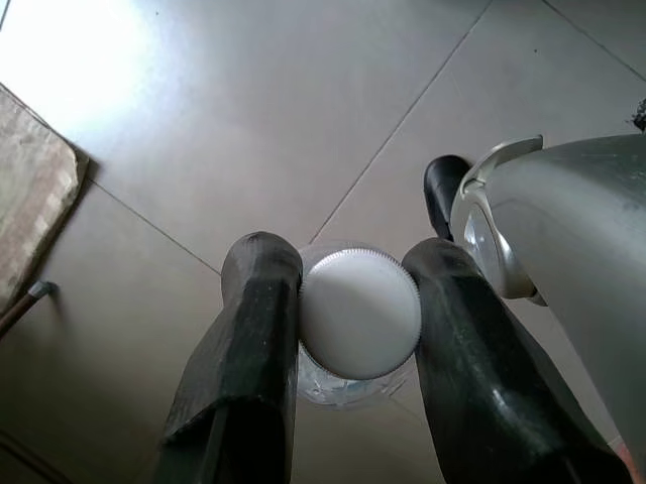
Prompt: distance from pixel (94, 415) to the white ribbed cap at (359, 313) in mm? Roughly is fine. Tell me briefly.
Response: roughly 997 mm

